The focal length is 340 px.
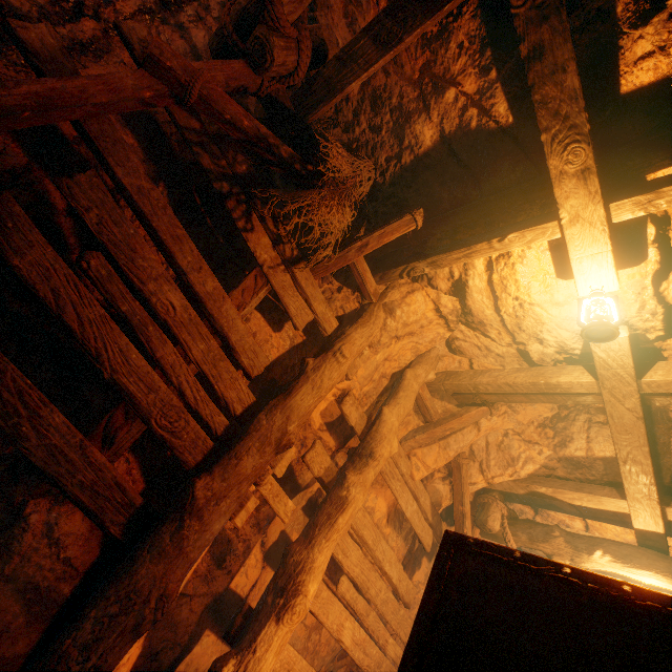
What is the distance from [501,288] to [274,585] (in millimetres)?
3495

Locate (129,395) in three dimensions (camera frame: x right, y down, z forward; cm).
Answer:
(-134, 39, 219)

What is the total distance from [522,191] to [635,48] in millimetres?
1022

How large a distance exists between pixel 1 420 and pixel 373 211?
11.9 feet

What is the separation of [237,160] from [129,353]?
1.91 m

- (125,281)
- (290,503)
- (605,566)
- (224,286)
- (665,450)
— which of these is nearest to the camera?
(125,281)

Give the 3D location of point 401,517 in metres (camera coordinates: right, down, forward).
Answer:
(0.92, 2.53, 4.69)

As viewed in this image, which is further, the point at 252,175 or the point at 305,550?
the point at 252,175

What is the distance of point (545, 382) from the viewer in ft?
11.9

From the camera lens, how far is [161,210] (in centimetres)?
245

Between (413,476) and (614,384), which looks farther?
(413,476)

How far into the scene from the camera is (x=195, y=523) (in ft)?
6.97

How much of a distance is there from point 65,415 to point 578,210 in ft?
13.0

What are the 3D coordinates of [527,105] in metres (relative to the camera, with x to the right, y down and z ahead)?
(1.56, -1.88, 2.73)

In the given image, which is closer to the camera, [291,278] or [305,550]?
[305,550]

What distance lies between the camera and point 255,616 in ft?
8.25

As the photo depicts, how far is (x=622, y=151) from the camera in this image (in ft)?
8.02

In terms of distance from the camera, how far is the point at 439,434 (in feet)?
14.7

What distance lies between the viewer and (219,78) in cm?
271

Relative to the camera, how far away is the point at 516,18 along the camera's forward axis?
2.19 meters

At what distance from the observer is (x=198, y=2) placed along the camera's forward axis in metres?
3.36

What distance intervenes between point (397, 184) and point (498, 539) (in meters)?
5.17

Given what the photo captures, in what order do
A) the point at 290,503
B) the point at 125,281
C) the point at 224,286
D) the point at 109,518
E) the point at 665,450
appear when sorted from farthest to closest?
the point at 665,450 → the point at 224,286 → the point at 290,503 → the point at 125,281 → the point at 109,518
